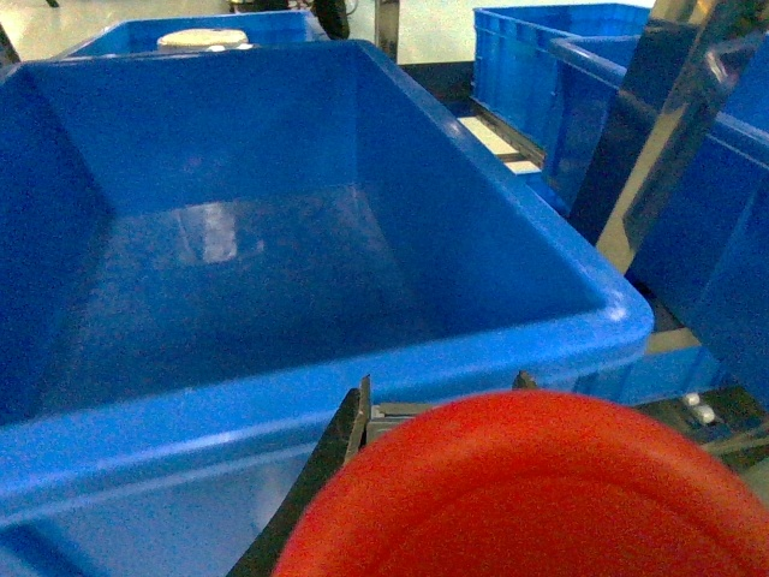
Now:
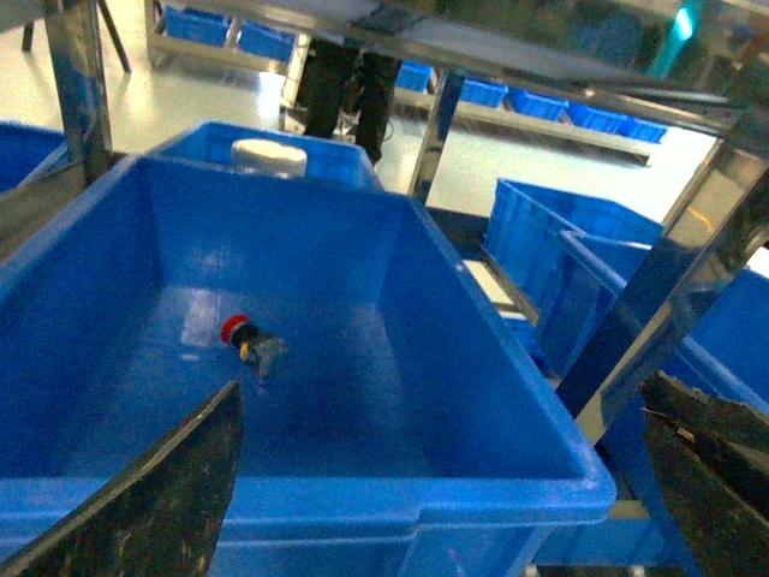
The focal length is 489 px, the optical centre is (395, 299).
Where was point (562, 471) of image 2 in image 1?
[582, 304]
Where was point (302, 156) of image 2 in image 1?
[240, 37]
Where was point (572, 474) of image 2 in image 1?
[593, 305]
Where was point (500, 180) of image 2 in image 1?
[477, 10]
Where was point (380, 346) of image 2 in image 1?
[367, 226]
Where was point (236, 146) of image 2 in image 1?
[161, 42]
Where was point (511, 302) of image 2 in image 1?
[515, 151]
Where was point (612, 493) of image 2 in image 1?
[646, 319]
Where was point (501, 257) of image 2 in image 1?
[495, 102]
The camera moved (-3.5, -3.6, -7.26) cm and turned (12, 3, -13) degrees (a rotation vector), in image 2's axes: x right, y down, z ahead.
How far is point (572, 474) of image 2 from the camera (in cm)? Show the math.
In image 1: (593, 305)
Lens distortion: small
Without the rotation = (593, 305) rotated by (-12, -3, 13) degrees = (552, 450)
Parallax in y = 450 − 474 = -24 px
Pixels from centre = 450 − 299 = 151 px
Depth = (focal length × move down − pixels from centre × move ahead) ÷ parallax = (489 × (-3.6) − 151 × (-7.26)) ÷ (-24) = (-1760.4 − (-1096.26)) ÷ (-24) = -664.14 ÷ (-24) = 27.7 cm
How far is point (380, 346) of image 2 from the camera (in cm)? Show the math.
In image 1: (367, 226)
Lens distortion: small
Without the rotation = (367, 226) rotated by (-12, -3, 13) degrees = (347, 321)
Parallax in x = 347 − 380 = -33 px
Pixels from centre = 347 − 395 = -48 px
Depth = (focal length × move right − pixels from centre × move ahead) ÷ parallax = (489 × (-3.5) − (-48) × (-7.26)) ÷ (-33) = (-1711.5 − 348.48) ÷ (-33) = -2059.98 ÷ (-33) = 62.4 cm
